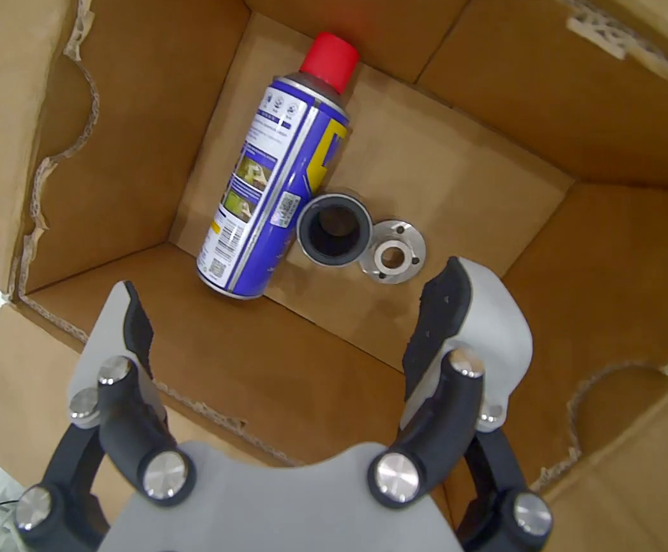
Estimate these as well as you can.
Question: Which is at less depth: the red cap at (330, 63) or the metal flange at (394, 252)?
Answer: The red cap, by the look of it.

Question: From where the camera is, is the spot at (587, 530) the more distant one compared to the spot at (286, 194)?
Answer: no

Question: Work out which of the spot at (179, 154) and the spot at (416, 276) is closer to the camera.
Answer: Closer: the spot at (179, 154)

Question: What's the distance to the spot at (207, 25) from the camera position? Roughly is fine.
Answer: Its depth is about 19 centimetres.

